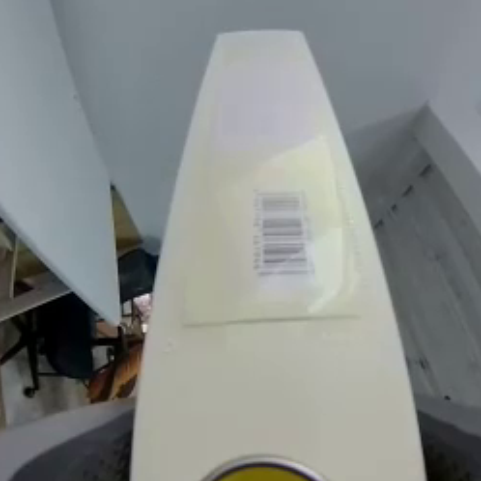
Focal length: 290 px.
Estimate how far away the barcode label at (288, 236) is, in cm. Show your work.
Real span ≈ 2.0 cm
Edge pixels: (255, 236), (310, 236)
Apparent span = 310 − 255 = 55 px
Distance = focal length × real span / apparent span = 290 × 2.0 / 55 = 10.5 cm
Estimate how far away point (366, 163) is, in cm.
176.4
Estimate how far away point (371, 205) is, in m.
2.239
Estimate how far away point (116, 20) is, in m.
0.628
